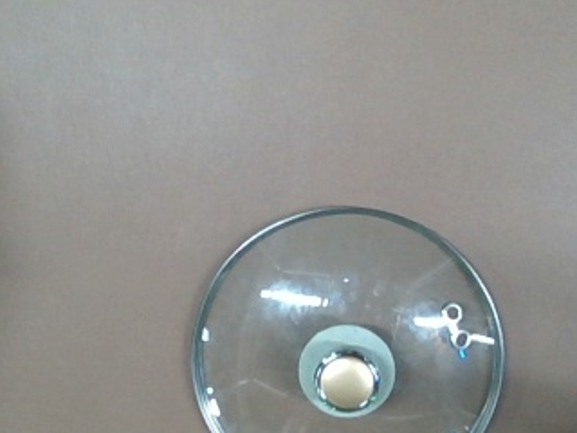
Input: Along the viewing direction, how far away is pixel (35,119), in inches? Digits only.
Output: 21.4
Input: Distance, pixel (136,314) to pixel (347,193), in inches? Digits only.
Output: 7.5
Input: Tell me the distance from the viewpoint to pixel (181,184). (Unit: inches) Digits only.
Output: 21.2
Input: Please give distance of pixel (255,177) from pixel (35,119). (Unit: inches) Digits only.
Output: 6.9
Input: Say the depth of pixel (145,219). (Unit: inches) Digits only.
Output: 21.4
